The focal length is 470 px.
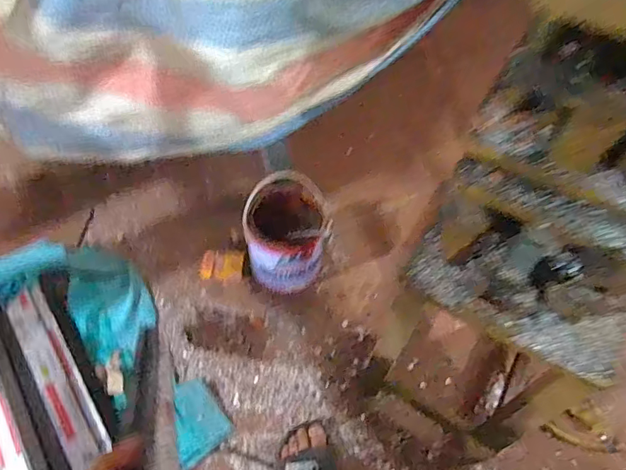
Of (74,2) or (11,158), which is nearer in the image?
(74,2)

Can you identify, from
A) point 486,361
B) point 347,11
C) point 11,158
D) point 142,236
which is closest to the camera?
point 347,11

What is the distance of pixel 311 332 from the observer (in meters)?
1.043

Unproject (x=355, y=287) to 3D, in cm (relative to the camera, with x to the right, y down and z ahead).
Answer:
(9.8, 12.3, 110.2)

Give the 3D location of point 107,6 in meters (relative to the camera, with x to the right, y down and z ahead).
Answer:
(-0.334, -0.371, 0.771)

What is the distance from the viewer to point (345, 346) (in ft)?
3.341

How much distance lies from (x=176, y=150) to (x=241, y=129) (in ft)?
0.491

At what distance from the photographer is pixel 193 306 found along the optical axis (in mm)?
1060

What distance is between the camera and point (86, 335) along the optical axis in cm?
97.9

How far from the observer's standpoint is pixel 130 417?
88.5 centimetres

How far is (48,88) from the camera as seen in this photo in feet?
3.213

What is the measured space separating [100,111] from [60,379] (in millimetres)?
535

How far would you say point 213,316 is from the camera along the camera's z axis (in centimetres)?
104.7

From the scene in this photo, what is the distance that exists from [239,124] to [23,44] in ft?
1.448

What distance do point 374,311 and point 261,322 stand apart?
25.2 centimetres

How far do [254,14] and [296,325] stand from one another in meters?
0.631

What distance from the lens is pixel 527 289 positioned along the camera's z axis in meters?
0.557

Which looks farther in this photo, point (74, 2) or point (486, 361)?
point (486, 361)

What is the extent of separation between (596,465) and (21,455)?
3.329ft

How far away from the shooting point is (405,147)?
138.5 cm

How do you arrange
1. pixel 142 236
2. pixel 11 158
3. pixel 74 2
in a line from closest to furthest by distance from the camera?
pixel 74 2, pixel 142 236, pixel 11 158

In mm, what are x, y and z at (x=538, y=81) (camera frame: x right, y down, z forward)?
(217, -147, 449)

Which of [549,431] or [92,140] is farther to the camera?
[92,140]
